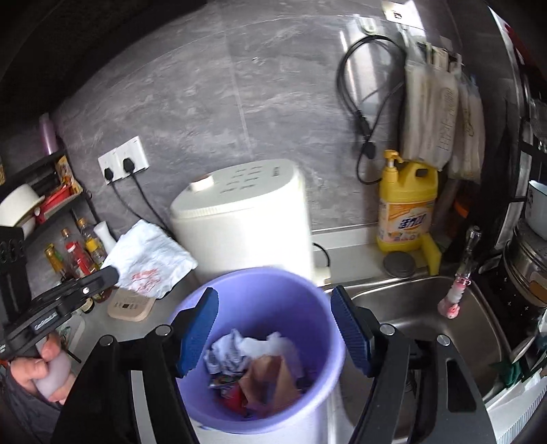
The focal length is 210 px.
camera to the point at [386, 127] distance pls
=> 357 mm.
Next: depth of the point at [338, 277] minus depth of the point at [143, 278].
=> The point at [338, 277] sits 266 mm further back.
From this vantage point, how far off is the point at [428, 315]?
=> About 405 mm.
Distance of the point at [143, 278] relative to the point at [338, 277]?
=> I'd say 384 mm.
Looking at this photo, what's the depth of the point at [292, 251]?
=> Maybe 277 mm.
